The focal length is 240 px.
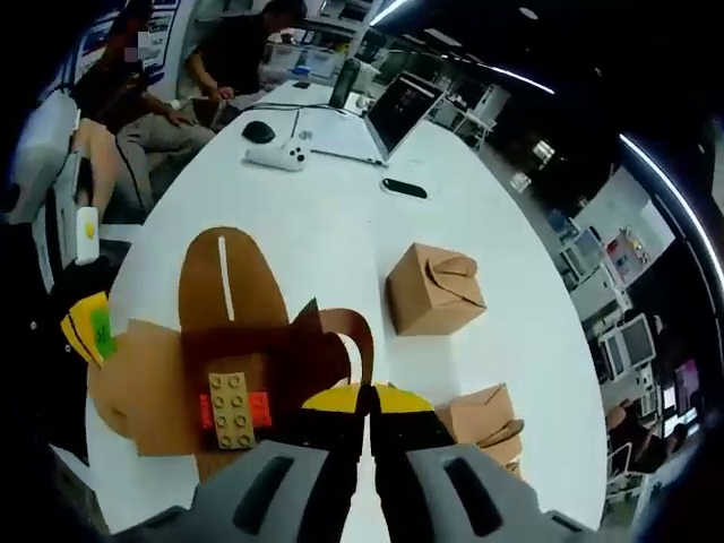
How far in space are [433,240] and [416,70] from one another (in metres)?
6.12

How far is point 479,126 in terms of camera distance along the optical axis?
4.40m

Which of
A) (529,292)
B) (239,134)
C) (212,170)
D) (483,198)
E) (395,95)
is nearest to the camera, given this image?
(212,170)

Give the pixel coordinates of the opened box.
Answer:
[226, 339]

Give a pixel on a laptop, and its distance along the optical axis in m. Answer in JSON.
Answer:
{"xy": [398, 111], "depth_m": 0.563}

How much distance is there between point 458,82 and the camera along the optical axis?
3981 millimetres

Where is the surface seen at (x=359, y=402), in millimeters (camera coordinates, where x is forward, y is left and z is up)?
(84, 3, -51)

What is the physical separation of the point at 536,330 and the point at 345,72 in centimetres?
108.3

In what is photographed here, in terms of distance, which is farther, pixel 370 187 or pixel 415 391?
pixel 370 187

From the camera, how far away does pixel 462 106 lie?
14.294 ft

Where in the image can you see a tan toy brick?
(231, 410)

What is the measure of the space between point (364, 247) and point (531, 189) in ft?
17.68

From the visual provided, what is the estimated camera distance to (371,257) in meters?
0.38

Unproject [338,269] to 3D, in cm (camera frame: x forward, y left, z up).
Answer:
(33.9, 4.0, 0.4)

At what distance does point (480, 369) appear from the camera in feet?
1.07

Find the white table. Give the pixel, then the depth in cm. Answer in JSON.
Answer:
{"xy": [339, 226], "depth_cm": 39.1}

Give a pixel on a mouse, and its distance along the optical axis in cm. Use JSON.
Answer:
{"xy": [258, 132], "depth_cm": 45.8}

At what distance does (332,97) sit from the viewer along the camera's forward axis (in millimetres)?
792

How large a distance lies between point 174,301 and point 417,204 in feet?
1.68

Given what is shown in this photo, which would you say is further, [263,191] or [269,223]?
[263,191]

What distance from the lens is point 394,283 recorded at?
1.109ft

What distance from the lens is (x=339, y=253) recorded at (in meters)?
0.36
